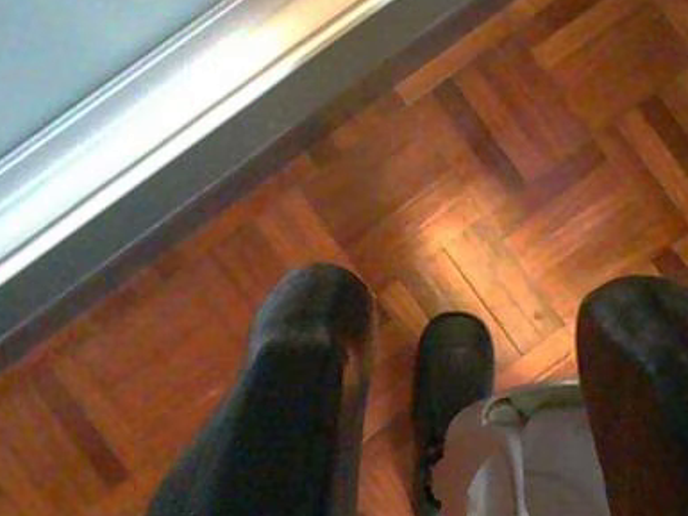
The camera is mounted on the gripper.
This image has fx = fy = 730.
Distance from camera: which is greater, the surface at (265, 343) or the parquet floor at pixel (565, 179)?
The parquet floor at pixel (565, 179)
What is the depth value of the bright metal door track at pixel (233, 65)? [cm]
56.0 centimetres
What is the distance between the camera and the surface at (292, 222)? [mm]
656 millimetres
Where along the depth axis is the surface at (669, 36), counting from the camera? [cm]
63.6 centimetres
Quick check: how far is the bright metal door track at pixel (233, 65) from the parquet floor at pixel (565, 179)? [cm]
30.7 centimetres
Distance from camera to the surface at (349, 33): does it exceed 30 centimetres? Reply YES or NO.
YES
